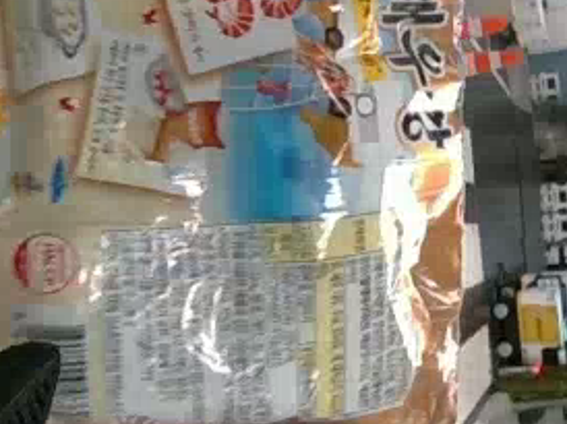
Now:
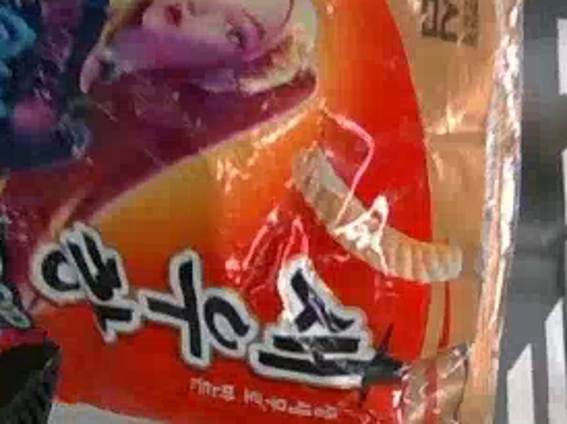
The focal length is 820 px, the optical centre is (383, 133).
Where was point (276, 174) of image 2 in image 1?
out of view
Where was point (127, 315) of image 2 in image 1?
out of view
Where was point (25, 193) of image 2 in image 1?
out of view
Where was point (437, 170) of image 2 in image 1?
out of view
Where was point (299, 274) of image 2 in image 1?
out of view
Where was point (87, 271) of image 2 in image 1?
out of view
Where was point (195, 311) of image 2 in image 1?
out of view
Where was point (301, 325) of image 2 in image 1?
out of view
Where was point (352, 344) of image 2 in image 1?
out of view
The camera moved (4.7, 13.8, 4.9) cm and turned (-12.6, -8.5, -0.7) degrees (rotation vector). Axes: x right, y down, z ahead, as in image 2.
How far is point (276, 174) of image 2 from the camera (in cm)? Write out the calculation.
In image 1: out of view, so can't triangulate
Depth ≈ 18.7 cm
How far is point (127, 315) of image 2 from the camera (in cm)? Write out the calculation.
In image 1: out of view, so can't triangulate
Depth ≈ 19.8 cm
